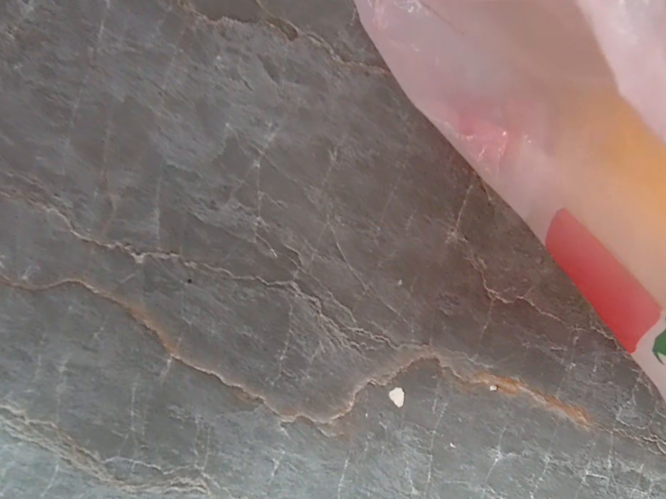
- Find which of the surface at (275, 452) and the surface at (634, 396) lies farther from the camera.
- The surface at (634, 396).
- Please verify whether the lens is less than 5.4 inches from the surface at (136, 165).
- No.
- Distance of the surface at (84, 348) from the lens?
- 7.1 inches.
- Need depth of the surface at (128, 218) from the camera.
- 7.5 inches.
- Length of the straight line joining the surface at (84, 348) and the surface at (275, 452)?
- 2.7 inches.
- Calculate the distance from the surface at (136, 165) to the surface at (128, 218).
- 0.6 inches.
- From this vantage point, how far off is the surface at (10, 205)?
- 7.2 inches.
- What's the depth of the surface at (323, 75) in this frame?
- 8.3 inches.
